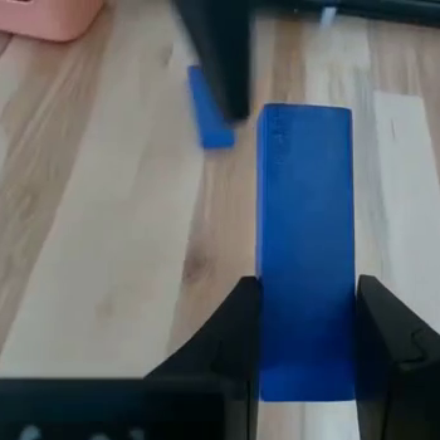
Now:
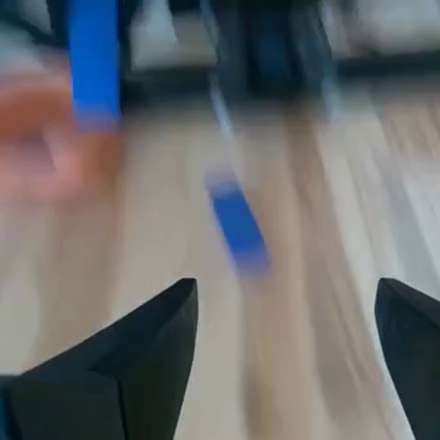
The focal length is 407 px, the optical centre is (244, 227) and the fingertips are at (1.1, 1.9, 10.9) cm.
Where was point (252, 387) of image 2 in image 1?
[196, 249]
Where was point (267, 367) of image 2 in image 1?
[213, 232]
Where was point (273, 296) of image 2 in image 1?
[232, 173]
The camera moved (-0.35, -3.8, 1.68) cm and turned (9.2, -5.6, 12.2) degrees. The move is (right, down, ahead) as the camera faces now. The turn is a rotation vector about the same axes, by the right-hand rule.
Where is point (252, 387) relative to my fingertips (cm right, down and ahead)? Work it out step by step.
In image 1: (196, 249)
Lens distortion: small
Without the rotation = (196, 249) rotated by (-9.2, 5.6, -12.2) degrees = (248, 321)
Shift in y = 321 - 387 = -66 px
Pixels from centre = 321 - 227 = 94 px
Depth = (focal length · move down - pixels from centre · move ahead) / shift = (407 · (-3.8) - 94 · 1.68) / (-66) = (-1546.6 - 157.92) / (-66) = -1704.52 / (-66) = 25.8 cm
Right of the camera = (x - centre x) · depth / focal length = (252 - 244) · 25.8 / 407 = 0.5 cm
Down from the camera = (y - centre y) · depth / focal length = (387 - 227) · 25.8 / 407 = 10.1 cm
Offset = (right, down, depth) - fingertips = (0.5, 10.1, 25.8) - (1.1, 1.9, 10.9) = (-0.6, 8.2, 14.9) cm
Between the fingers? no
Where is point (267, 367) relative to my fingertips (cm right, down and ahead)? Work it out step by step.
In image 1: (213, 232)
Lens distortion: small
Without the rotation = (213, 232) rotated by (-9.2, 5.6, -12.2) degrees = (261, 300)
Shift in y = 300 - 367 = -67 px
Pixels from centre = 300 - 227 = 73 px
Depth = (focal length · move down - pixels from centre · move ahead) / shift = (407 · (-3.8) - 73 · 1.68) / (-67) = (-1546.6 - 122.64) / (-67) = -1669.24 / (-67) = 24.9 cm
Right of the camera = (x - centre x) · depth / focal length = (267 - 244) · 24.9 / 407 = 1.4 cm
Down from the camera = (y - centre y) · depth / focal length = (367 - 227) · 24.9 / 407 = 8.6 cm
Offset = (right, down, depth) - fingertips = (1.4, 8.6, 24.9) - (1.1, 1.9, 10.9) = (0.3, 6.7, 14.0) cm
Between the fingers? no
